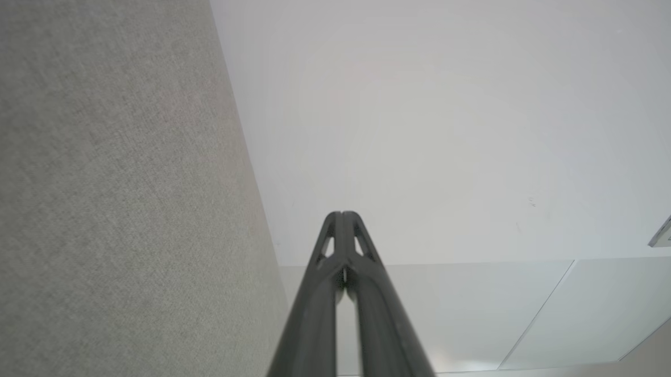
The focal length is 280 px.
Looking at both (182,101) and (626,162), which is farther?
(626,162)

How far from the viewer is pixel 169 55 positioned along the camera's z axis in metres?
0.226

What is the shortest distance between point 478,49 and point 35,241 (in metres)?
0.578

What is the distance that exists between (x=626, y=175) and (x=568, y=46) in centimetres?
36.4

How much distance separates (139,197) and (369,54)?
42.4 cm

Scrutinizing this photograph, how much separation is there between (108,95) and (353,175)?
19.46 inches

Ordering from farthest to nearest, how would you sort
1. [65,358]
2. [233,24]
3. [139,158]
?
[233,24] > [139,158] > [65,358]

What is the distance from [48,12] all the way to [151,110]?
8.2cm

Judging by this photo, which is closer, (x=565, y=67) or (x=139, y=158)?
(x=139, y=158)

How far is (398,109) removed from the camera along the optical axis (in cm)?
53.1

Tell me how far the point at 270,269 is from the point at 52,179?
397 millimetres

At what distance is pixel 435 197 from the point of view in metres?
0.648

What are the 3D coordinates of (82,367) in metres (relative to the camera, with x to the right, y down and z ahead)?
(-0.142, 0.101, 0.152)

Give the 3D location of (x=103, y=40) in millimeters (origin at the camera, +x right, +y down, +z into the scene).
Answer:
(-143, -91, 162)

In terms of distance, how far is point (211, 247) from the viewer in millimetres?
284

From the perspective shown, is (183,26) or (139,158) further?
(183,26)

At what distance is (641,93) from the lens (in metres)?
0.478

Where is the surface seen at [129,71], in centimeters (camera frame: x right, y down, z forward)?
(-14.0, -7.9, 18.2)

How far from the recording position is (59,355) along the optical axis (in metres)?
0.140

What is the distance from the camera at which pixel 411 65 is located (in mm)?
484

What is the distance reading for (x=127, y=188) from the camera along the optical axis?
0.181m

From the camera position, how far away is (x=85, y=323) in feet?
0.504

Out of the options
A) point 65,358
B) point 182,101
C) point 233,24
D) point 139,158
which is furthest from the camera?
point 233,24
